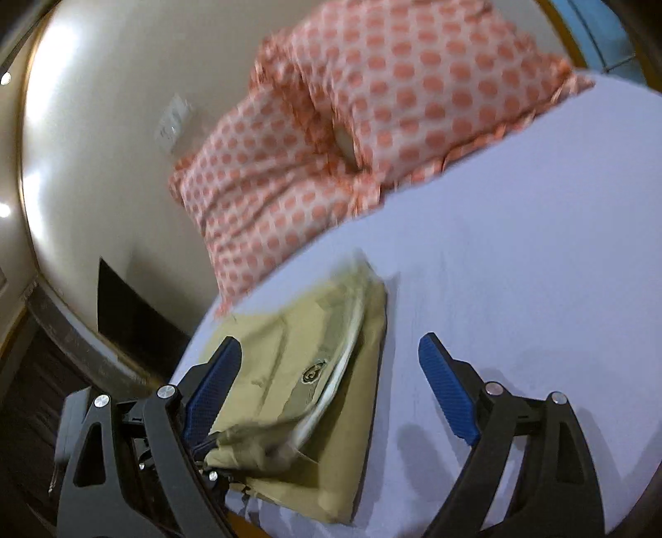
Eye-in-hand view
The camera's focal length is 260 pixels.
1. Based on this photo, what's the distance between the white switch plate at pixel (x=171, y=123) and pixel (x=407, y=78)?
0.628 meters
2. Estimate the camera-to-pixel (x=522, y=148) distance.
0.208 meters
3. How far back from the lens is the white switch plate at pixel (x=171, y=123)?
0.523 meters
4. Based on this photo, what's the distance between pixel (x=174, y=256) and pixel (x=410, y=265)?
0.920 meters
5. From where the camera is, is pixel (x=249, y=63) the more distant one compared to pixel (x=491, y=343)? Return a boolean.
true
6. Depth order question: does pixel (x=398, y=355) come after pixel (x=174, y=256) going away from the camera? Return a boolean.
false
